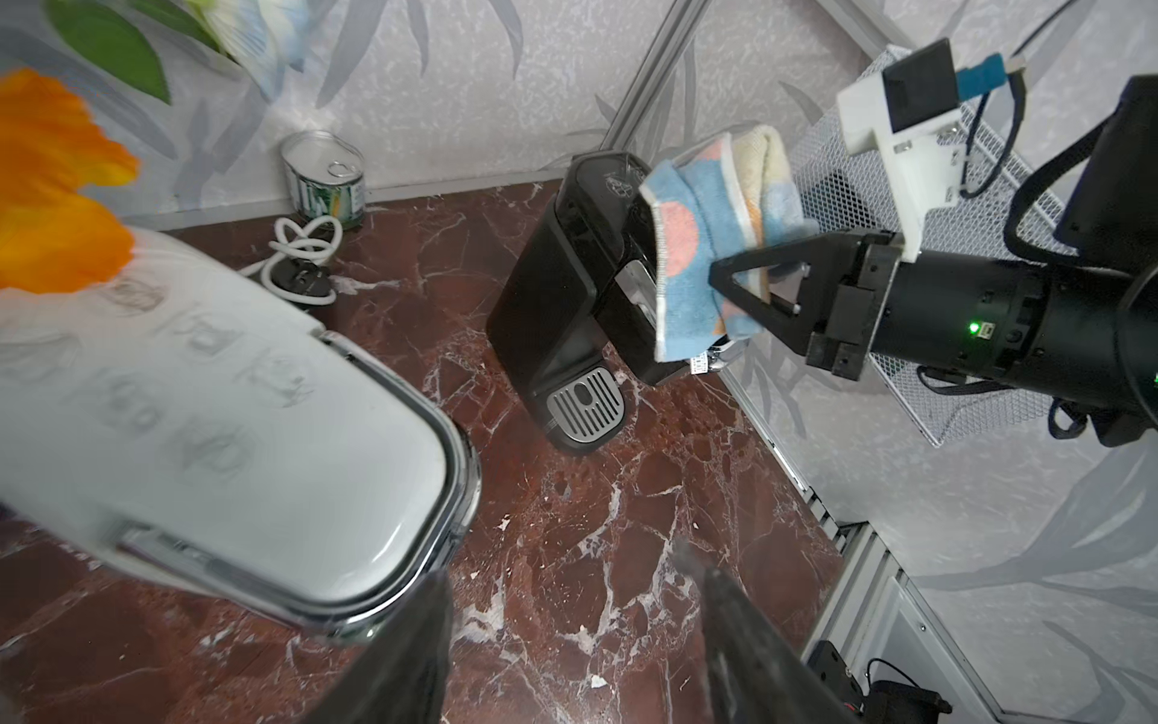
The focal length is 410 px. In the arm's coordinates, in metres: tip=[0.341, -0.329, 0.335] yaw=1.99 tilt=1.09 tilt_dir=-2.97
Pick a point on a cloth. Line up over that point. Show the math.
Cloth: pixel (702, 213)
Where the gripper would land: (413, 625)
Offset right in the picture: about 0.104 m
Offset up in the picture: about 0.210 m
Picture right, in the arm's axes = (cos(yaw), sin(yaw)) = (cos(1.99), sin(1.99)) = (-0.407, 0.913)
Picture up, in the arm's axes = (-sin(yaw), cos(yaw)) = (-0.913, -0.407)
Move = offset right * picture right + offset up * picture up = 0.104 * (-0.407, 0.913) + 0.210 * (-0.913, -0.407) = (-0.234, 0.009) m
Goal = tip + move = (0.341, -0.329) + (-0.234, 0.009) = (0.107, -0.320) m
Length of the move = sqrt((-0.234)^2 + 0.009^2) = 0.234 m
Lined up already (within 0.02 m)? 0.234 >= 0.02, so no
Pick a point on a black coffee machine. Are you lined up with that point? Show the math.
Black coffee machine: pixel (551, 283)
Where the gripper would land: (413, 625)
Offset right in the picture: about 0.052 m
Offset up in the picture: about 0.247 m
Picture right, in the arm's axes = (cos(yaw), sin(yaw)) = (cos(1.99), sin(1.99)) = (-0.407, 0.913)
Picture up, in the arm's axes = (-sin(yaw), cos(yaw)) = (-0.913, -0.407)
Move = offset right * picture right + offset up * picture up = 0.052 * (-0.407, 0.913) + 0.247 * (-0.913, -0.407) = (-0.247, -0.053) m
Goal = tip + move = (0.341, -0.329) + (-0.247, -0.053) = (0.094, -0.382) m
Length of the move = sqrt((-0.247)^2 + (-0.053)^2) = 0.253 m
Lined up (within 0.02 m)? 0.253 >= 0.02, so no
